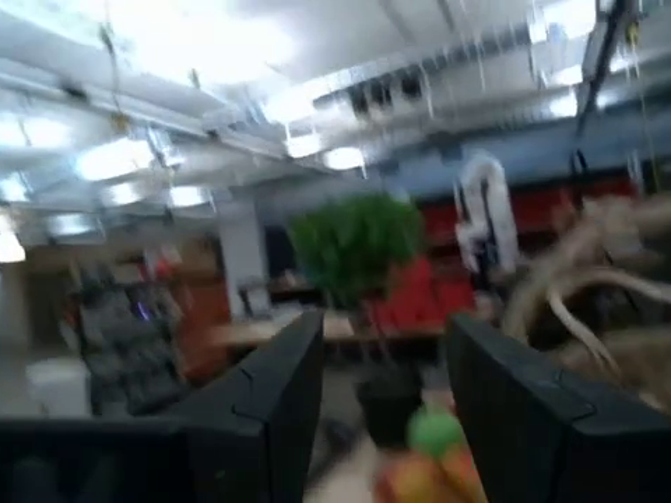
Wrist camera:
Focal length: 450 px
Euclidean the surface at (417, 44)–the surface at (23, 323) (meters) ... 4.49
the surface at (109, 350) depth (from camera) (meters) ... 3.92
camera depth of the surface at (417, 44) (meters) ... 3.52
